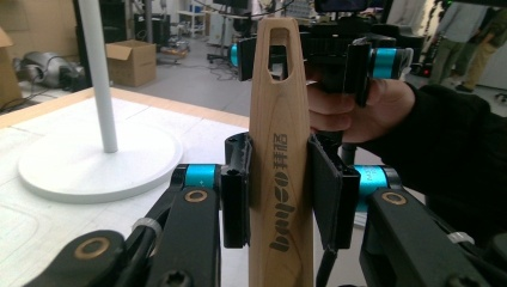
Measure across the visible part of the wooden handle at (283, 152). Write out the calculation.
Physical size ~ 1.8 cm
Edges: (252, 152), (306, 152)
Apparent size = 306 - 252 = 54 px
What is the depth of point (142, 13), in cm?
325.5
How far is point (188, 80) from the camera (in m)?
2.867
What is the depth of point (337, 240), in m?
0.074
